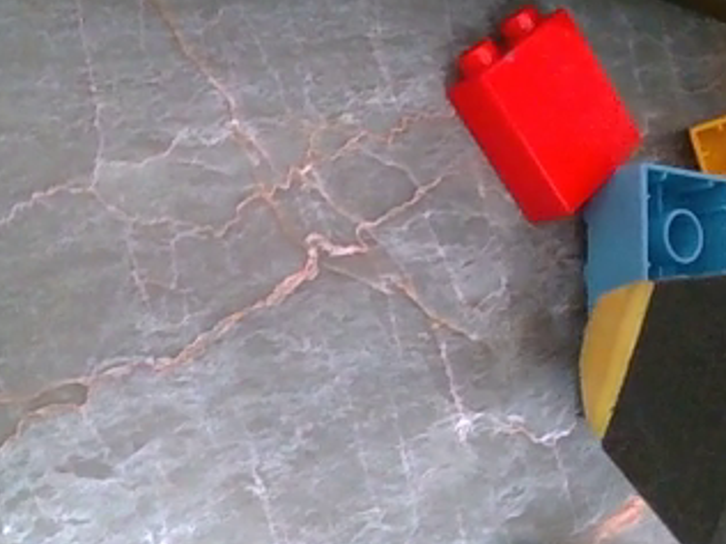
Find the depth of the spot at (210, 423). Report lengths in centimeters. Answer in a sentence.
The spot at (210, 423) appears at a camera distance of 17.8 centimeters.

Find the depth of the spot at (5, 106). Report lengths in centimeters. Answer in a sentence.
The spot at (5, 106) appears at a camera distance of 16.6 centimeters.

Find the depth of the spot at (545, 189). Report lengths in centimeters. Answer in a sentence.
The spot at (545, 189) appears at a camera distance of 20.6 centimeters.

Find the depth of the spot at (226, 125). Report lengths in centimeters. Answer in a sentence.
The spot at (226, 125) appears at a camera distance of 18.5 centimeters.

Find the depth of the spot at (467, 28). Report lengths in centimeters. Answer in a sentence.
The spot at (467, 28) appears at a camera distance of 21.6 centimeters.

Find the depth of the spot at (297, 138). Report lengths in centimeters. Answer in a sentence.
The spot at (297, 138) appears at a camera distance of 19.2 centimeters.

